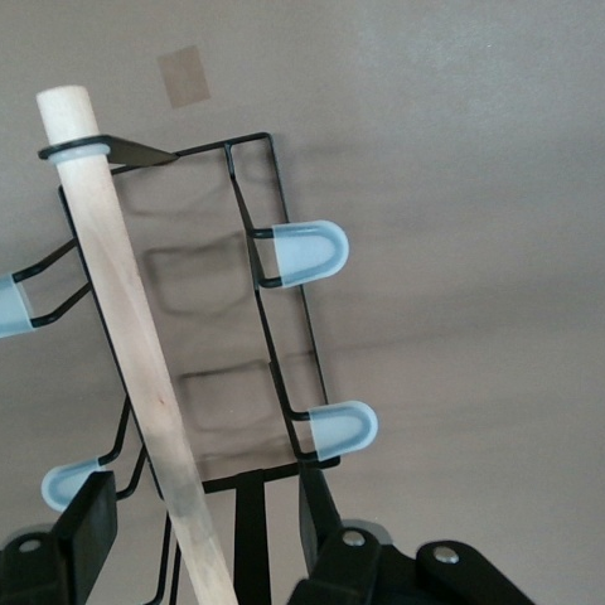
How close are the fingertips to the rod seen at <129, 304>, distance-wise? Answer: Looks like 2.7 inches.
